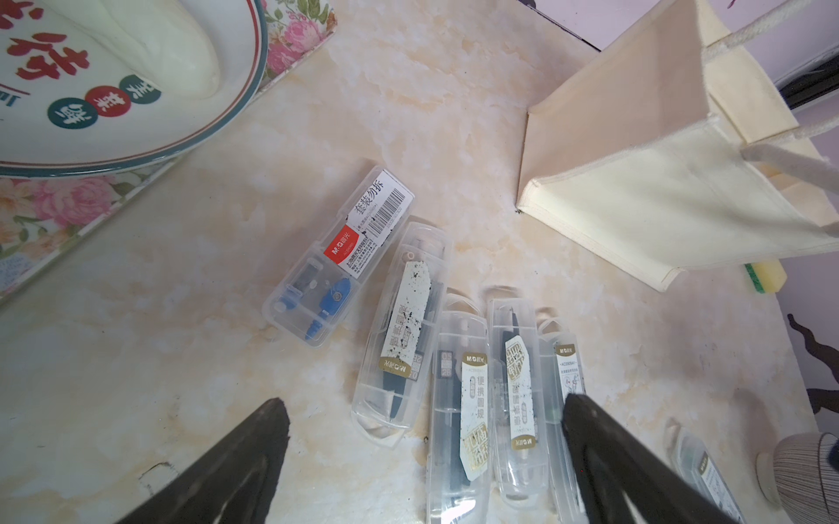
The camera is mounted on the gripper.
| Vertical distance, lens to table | 8.0 inches |
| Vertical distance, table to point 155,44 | 1.8 inches |
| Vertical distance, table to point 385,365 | 0.7 inches |
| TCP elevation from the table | 4.3 inches |
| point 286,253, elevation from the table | 0.0 inches |
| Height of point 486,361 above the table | 0.7 inches |
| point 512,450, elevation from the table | 0.7 inches |
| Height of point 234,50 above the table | 0.8 inches |
